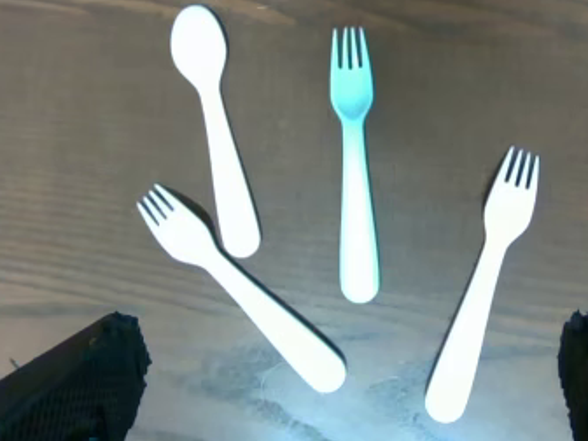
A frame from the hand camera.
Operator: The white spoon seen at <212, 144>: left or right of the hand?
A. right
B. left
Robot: B.
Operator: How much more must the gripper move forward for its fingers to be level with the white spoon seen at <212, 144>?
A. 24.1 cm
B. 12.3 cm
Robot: A.
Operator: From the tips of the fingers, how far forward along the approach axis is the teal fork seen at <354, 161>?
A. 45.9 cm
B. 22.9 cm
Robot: B.
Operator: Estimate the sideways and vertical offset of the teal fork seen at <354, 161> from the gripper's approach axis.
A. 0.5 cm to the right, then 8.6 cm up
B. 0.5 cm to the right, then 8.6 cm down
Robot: B.
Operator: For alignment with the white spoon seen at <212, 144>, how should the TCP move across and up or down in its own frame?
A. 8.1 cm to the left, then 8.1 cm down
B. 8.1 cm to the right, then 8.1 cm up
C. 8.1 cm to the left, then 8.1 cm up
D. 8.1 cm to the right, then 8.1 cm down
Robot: A.
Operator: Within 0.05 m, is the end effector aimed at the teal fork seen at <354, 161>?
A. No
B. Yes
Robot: A.
